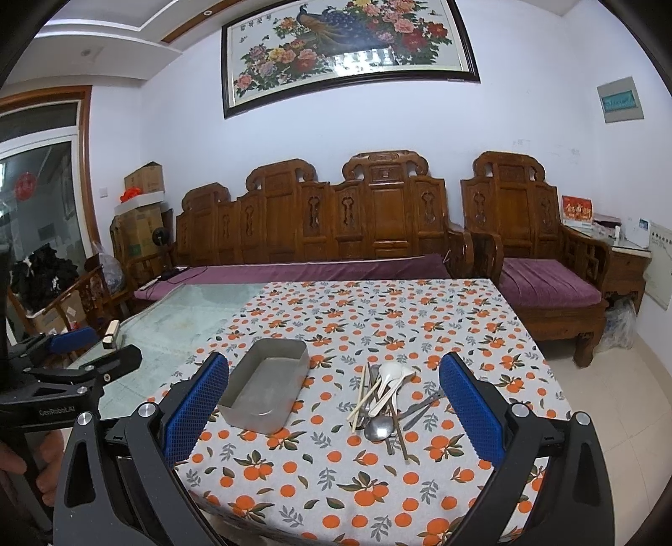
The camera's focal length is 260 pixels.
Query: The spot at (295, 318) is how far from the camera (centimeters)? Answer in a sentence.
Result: The z-distance from the camera to the spot at (295, 318) is 72.8 centimeters.
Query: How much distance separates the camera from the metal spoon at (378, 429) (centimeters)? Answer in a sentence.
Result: The camera sees the metal spoon at (378, 429) at a depth of 35.1 centimeters.
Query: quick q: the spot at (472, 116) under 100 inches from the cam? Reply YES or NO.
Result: YES.
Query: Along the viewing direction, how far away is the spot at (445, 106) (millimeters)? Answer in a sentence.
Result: The distance from the camera to the spot at (445, 106) is 1204 millimeters.
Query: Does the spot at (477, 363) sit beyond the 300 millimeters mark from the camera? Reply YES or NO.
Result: YES.
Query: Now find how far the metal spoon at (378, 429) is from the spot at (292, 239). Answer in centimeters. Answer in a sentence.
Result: Measured in 3D, the distance from the spot at (292, 239) to the metal spoon at (378, 429) is 144.3 centimeters.
